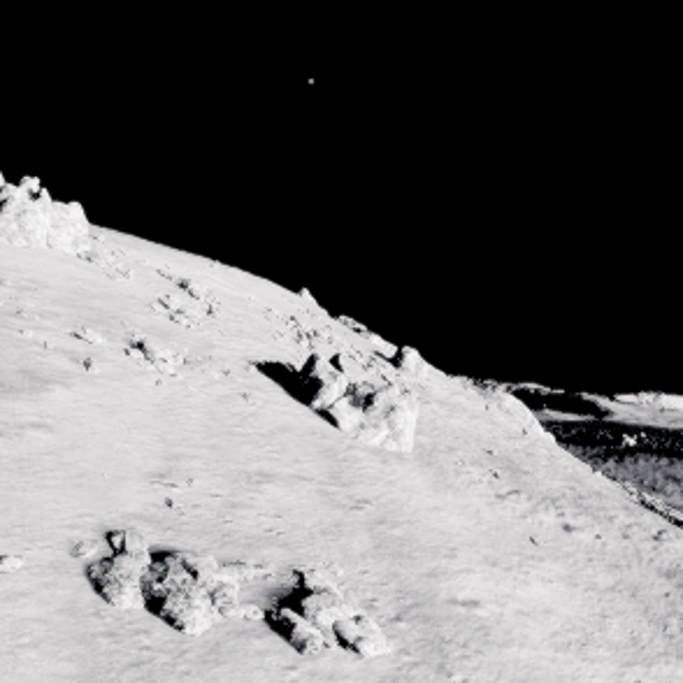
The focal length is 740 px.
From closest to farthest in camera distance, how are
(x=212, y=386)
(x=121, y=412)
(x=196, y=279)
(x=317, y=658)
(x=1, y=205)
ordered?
(x=317, y=658) < (x=121, y=412) < (x=212, y=386) < (x=1, y=205) < (x=196, y=279)

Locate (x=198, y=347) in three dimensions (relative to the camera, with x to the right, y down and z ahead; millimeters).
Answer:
(-7096, -10, 38621)

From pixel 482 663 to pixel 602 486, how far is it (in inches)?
1186

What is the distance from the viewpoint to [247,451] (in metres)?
28.1

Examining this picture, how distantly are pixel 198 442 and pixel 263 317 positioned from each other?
27154 millimetres

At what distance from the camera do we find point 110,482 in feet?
72.0

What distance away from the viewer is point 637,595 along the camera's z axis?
28.8 m

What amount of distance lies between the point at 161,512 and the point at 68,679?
734cm

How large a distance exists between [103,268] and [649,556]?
106 ft

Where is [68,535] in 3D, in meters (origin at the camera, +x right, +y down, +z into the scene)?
(-6.21, 4.24, 18.64)

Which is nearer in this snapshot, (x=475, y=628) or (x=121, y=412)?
(x=475, y=628)

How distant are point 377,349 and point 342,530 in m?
49.0

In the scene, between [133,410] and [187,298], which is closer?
[133,410]

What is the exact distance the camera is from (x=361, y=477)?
30.4 meters

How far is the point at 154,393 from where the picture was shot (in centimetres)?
3004

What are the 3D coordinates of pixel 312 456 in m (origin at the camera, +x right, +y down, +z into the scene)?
(-1.03, 4.19, 30.41)

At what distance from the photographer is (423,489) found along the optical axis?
3240cm

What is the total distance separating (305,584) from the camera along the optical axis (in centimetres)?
2015

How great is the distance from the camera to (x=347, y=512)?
26.5 meters

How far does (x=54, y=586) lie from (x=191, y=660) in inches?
128

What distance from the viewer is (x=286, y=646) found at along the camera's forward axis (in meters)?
17.5

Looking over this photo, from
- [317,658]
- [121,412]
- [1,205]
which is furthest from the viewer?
[1,205]

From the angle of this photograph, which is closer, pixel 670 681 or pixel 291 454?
pixel 670 681
